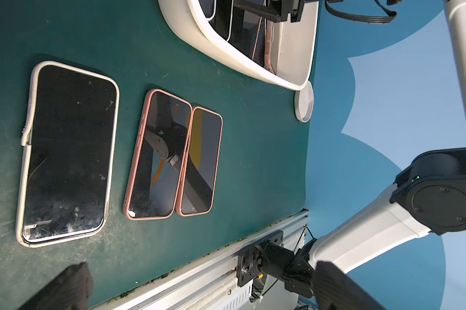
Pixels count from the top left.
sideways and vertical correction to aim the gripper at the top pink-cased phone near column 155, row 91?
Correction is 57mm left and 1mm up.
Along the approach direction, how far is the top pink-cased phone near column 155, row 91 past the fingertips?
Approx. 205mm.
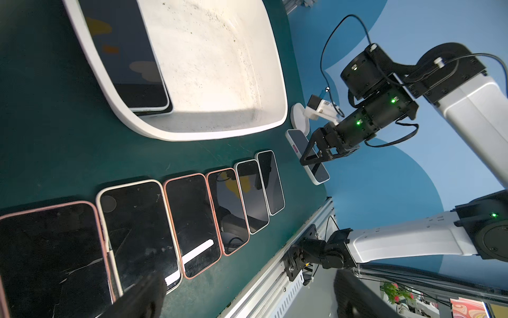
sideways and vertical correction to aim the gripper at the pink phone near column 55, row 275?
Correction is 196mm left and 80mm down.
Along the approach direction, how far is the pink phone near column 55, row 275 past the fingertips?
Approx. 51mm.
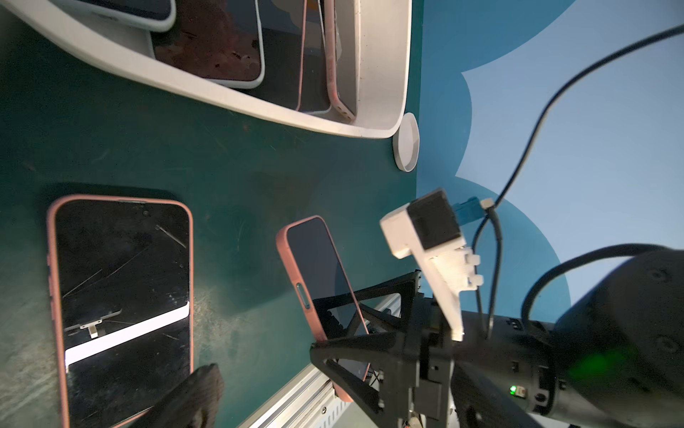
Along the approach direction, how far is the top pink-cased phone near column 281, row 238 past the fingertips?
Approx. 103mm.
